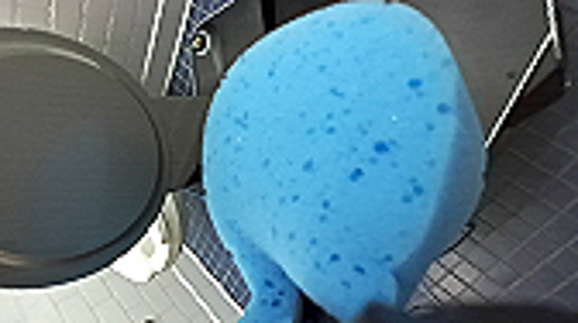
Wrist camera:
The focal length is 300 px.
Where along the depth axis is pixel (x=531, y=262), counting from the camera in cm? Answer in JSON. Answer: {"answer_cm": 62.6}
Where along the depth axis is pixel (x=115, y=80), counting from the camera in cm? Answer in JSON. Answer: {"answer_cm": 17.3}
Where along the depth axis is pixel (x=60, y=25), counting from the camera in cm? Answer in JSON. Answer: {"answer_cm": 94.5}
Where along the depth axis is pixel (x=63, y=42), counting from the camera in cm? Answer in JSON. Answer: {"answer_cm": 15.6}
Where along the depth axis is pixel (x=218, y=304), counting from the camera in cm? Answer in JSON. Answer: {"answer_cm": 117.5}
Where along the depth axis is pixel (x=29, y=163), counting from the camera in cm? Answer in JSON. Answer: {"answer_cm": 14.2}
